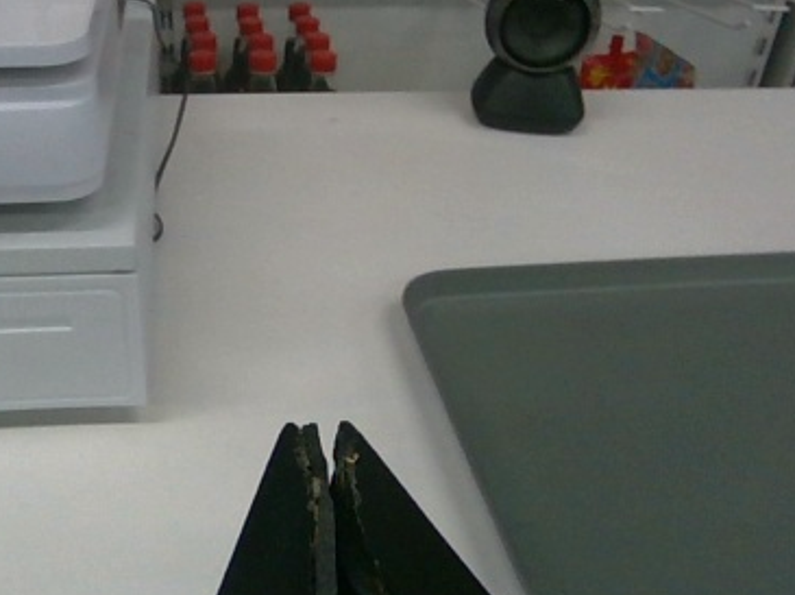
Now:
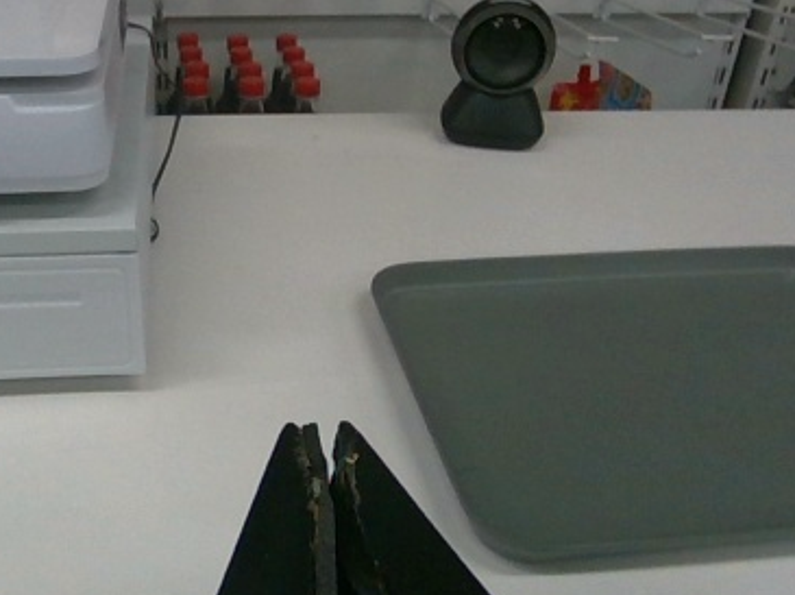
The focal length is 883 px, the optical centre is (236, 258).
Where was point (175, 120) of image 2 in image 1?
[180, 101]
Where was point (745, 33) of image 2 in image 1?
[790, 1]
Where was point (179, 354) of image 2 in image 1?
[185, 378]
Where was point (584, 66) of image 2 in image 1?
[617, 37]
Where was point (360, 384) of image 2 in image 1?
[390, 412]
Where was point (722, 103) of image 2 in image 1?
[761, 77]
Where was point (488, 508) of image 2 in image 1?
[547, 576]
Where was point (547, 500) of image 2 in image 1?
[615, 565]
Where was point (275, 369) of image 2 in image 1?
[294, 396]
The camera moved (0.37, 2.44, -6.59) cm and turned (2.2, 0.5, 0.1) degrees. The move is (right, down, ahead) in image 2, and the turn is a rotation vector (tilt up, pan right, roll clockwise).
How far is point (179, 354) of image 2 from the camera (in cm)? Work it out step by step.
Match in image 1: (185, 378)
Lens distortion: small
Without the rotation = (185, 378) rotated by (-2.2, -0.5, -0.1) degrees = (177, 413)
Disparity in y = 413 - 354 = 59 px
Pixels from centre = 413 - 258 = 155 px
Depth = (focal length · move down - pixels from centre · move ahead) / disparity = (883 · 2.44 - 155 · (-6.59)) / 59 = (2154.52 - (-1021.45)) / 59 = 3175.97 / 59 = 53.8 cm
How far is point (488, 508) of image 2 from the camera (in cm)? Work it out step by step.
Match in image 1: (547, 576)
Lens distortion: small
Without the rotation = (547, 576) rotated by (-2.2, -0.5, -0.1) degrees = (543, 613)
Disparity in y = 613 - 508 = 105 px
Pixels from centre = 613 - 258 = 355 px
Depth = (focal length · move down - pixels from centre · move ahead) / disparity = (883 · 2.44 - 355 · (-6.59)) / 105 = (2154.52 - (-2339.45)) / 105 = 4493.97 / 105 = 42.8 cm
